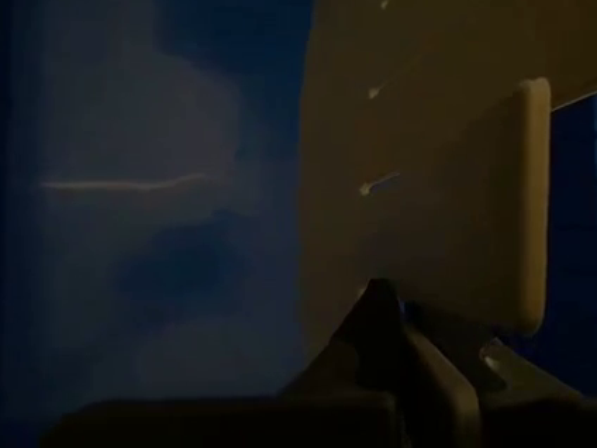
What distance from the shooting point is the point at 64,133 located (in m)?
0.337

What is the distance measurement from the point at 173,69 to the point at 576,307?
0.363 m

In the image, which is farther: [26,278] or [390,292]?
[26,278]

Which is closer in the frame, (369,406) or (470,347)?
(369,406)

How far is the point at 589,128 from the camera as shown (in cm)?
31.9

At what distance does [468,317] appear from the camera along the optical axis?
78 mm

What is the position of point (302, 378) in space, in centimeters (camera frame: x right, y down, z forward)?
(0.1, 2.1, 6.2)

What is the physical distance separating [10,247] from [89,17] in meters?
0.170

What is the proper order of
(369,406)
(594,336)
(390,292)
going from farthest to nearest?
1. (594,336)
2. (390,292)
3. (369,406)

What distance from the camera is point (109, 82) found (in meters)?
0.352

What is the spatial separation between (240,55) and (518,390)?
0.372 metres

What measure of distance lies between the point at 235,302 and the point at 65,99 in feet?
0.614

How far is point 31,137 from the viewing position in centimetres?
32.6

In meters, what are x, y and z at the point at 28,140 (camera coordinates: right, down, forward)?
(-0.177, -0.056, 0.325)

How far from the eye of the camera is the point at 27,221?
32.6cm

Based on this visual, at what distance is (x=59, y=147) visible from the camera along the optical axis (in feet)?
1.100

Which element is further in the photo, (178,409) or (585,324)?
(585,324)

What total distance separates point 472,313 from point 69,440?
2.47 inches

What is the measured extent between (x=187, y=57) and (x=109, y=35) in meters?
0.056

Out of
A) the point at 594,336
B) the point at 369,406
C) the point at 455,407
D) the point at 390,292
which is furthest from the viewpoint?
the point at 594,336

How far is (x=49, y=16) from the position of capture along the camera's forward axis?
330mm

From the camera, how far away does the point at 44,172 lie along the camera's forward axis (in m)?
0.330

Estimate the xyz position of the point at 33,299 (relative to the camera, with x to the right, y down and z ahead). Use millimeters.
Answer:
(-175, 50, 329)
